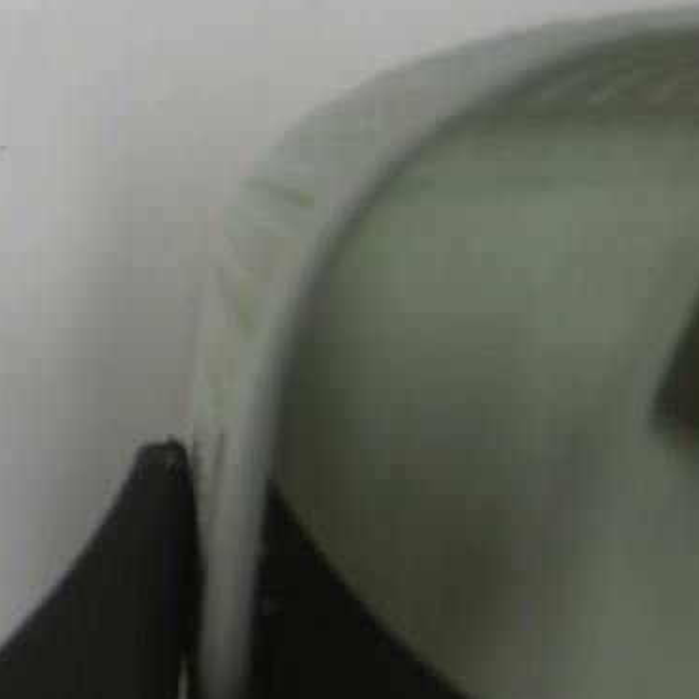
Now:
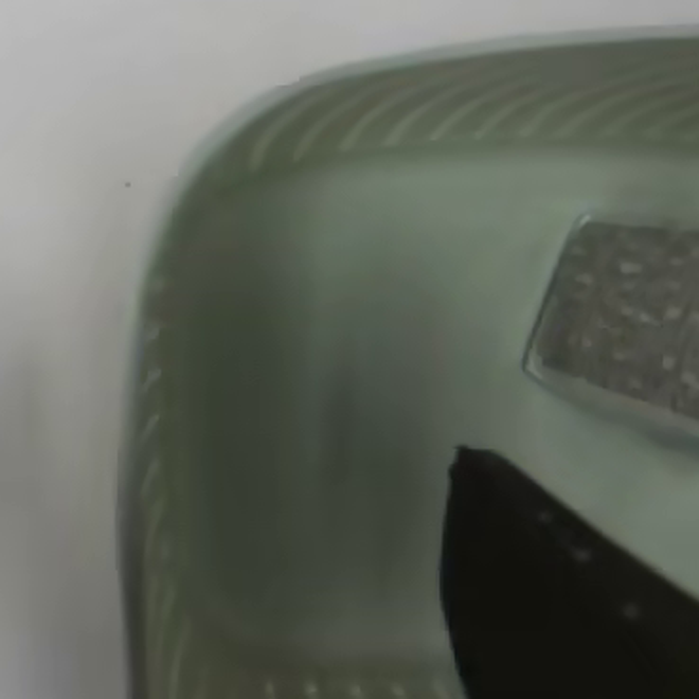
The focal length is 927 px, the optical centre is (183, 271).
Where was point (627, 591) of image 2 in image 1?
on the gripper
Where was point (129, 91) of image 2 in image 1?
out of view
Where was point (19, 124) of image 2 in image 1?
out of view
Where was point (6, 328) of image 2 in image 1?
out of view
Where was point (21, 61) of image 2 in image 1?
out of view
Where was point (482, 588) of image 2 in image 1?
on the gripper
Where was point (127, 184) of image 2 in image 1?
out of view
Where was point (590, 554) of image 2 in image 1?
on the gripper
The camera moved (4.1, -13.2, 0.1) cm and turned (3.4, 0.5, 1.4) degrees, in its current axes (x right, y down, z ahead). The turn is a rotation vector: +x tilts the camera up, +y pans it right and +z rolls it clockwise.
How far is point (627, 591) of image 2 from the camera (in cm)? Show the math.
In image 1: it moves with the camera, so can't triangulate
Estimated depth ≈ 8.4 cm
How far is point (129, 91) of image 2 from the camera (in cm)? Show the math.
In image 1: out of view, so can't triangulate
Estimated depth ≈ 20.8 cm
